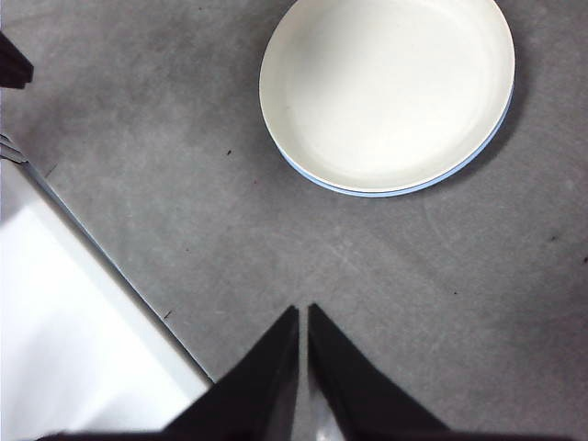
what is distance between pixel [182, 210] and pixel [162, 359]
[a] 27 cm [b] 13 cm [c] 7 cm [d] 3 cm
b

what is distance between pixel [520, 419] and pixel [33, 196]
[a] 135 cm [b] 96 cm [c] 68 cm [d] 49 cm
d

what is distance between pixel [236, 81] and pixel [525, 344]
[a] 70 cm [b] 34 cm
b

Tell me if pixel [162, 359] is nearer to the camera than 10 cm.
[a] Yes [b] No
b

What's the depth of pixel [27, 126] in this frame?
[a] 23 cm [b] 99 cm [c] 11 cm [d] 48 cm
d

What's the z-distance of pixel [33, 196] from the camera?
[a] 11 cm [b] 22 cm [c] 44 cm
c

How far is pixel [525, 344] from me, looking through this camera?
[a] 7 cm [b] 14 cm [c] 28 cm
c

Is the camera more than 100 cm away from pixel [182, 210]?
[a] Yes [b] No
b

